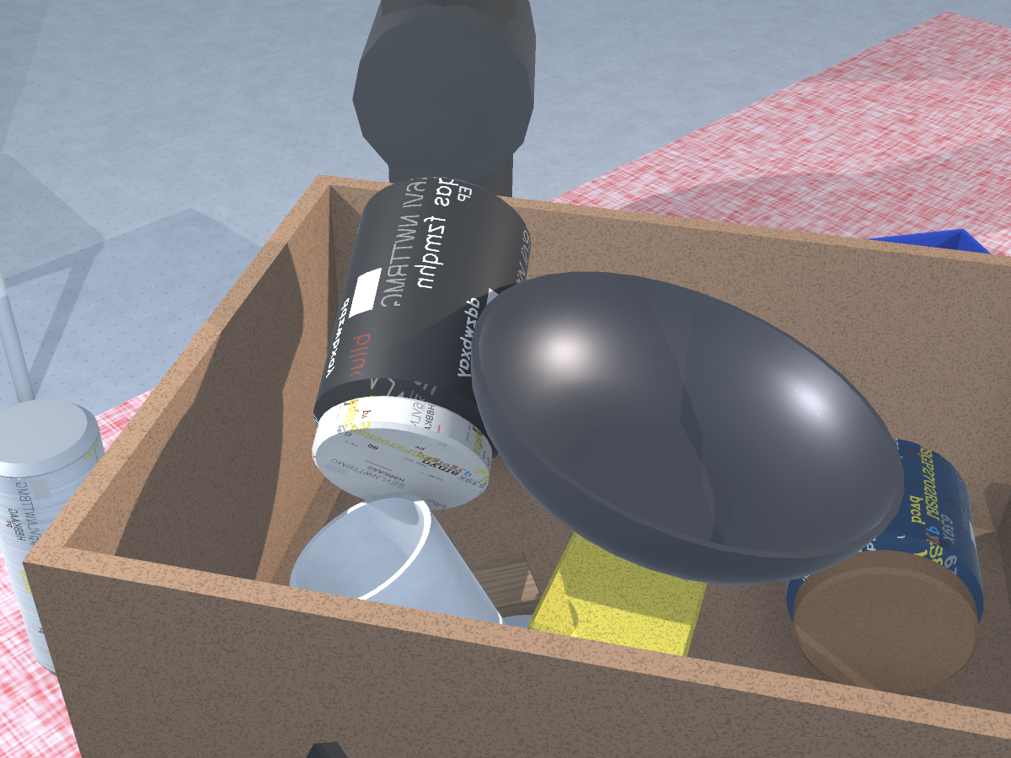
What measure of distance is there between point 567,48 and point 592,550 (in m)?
3.115

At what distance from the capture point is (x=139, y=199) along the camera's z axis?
270.4 centimetres

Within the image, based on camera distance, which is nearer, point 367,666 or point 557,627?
point 367,666

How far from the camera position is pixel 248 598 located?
1.300ft

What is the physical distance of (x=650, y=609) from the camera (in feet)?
1.767

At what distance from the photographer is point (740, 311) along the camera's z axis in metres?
0.552

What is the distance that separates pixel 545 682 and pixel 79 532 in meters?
0.173

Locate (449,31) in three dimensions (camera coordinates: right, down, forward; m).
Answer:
(-0.031, -0.194, 0.670)

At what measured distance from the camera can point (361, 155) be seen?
290.6 centimetres

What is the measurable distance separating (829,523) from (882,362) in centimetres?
16.8

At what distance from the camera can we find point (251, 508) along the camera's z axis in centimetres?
58.9

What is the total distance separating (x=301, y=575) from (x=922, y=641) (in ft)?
0.923

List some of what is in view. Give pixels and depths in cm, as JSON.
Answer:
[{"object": "jar", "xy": [415, 343], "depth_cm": 48.8}]

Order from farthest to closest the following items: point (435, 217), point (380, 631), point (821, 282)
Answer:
point (821, 282) > point (435, 217) > point (380, 631)

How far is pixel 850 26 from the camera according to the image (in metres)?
3.697

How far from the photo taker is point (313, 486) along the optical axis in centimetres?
68.3

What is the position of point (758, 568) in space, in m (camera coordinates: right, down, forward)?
(0.087, 0.065, 0.415)
